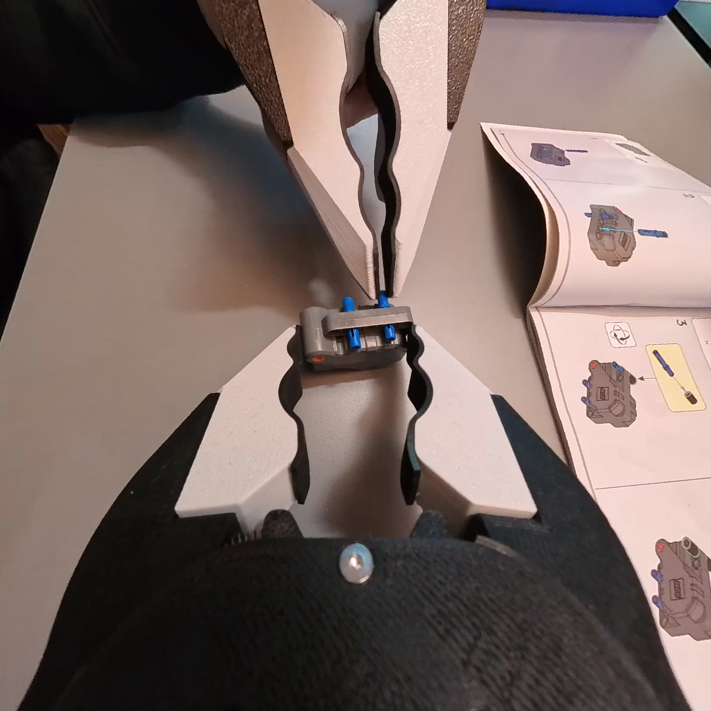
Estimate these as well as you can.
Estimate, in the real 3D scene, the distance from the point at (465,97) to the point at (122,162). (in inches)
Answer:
10.8 inches
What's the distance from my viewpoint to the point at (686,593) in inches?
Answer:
5.3 inches
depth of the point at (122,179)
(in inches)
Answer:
7.7 inches
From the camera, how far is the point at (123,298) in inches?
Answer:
6.5 inches
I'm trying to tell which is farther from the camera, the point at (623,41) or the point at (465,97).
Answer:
The point at (623,41)
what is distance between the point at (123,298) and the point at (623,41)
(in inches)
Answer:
20.8 inches
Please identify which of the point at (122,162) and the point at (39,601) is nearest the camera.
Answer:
The point at (39,601)
